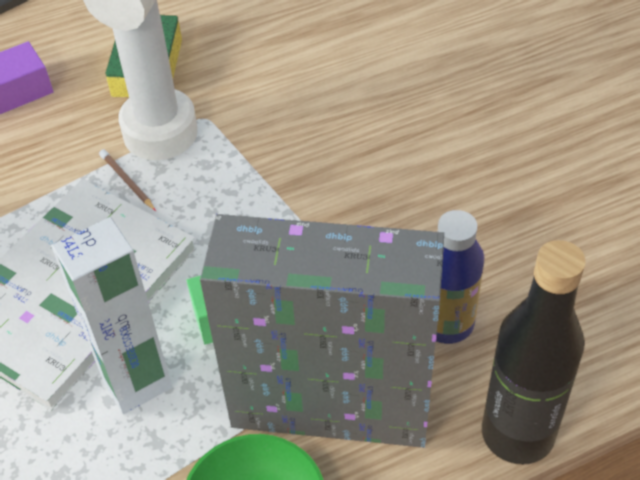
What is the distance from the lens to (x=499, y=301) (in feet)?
3.020

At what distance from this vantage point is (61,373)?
86.9 cm

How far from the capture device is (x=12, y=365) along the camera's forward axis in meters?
0.875

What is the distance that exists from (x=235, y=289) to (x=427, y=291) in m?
0.127

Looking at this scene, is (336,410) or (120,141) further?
(120,141)

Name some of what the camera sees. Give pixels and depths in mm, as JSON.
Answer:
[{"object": "pencil", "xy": [126, 179], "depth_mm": 1013}, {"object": "box", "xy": [324, 326], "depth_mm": 712}]

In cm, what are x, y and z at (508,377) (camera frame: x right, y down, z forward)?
(13.4, 9.8, 73.9)

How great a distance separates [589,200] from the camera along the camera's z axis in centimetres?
98.8

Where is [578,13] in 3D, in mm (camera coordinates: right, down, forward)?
(286, -251, 1154)

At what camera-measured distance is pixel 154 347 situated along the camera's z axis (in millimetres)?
820

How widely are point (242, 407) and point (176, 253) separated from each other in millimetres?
185

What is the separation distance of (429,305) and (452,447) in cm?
20.4

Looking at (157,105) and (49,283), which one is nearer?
(49,283)

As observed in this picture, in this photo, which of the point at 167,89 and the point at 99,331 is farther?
the point at 167,89

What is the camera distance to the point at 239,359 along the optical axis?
30.00 inches

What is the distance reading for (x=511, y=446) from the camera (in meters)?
0.804

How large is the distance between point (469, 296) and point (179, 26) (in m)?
0.482

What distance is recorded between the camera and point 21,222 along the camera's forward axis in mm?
993
